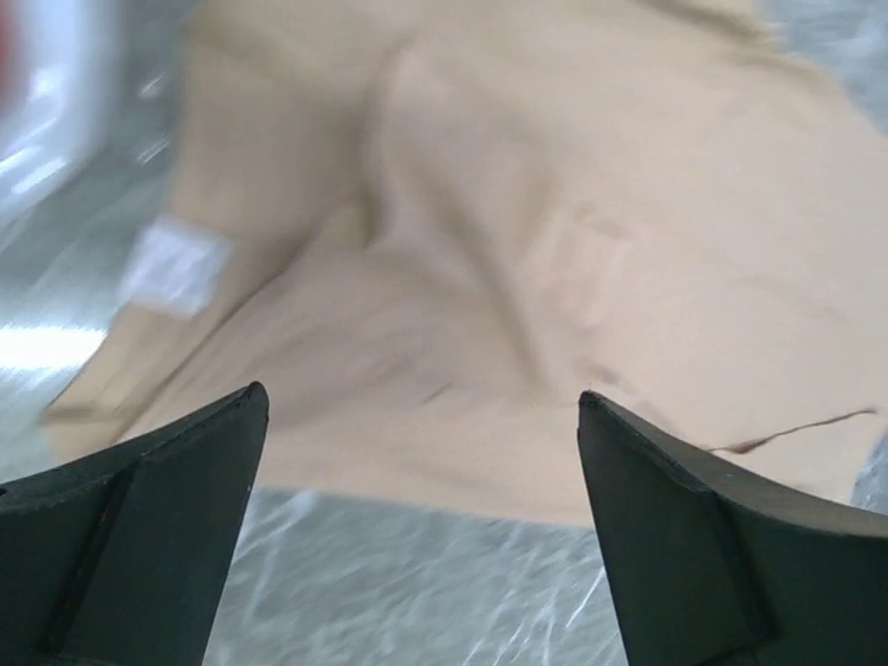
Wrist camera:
What is the position of the white tag relative to the gripper's fingertip point, as x, y, z in millimeters with camera axes x right, y down, z forward?
Answer: (-102, -49, 71)
